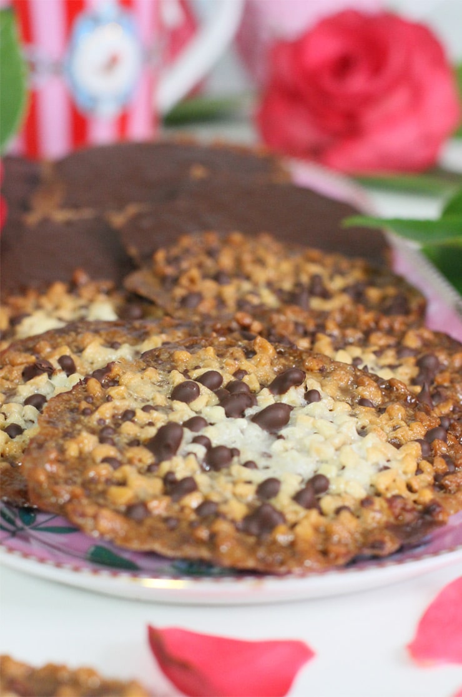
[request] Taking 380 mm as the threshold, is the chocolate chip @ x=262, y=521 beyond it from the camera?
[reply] No.
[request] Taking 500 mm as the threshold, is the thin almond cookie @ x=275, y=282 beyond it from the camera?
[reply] No.
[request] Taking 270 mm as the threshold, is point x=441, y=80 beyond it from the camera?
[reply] Yes.
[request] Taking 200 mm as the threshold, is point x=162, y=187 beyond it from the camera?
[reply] Yes.
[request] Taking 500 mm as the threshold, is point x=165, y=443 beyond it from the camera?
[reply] No.
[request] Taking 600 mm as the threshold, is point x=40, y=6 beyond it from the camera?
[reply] No.
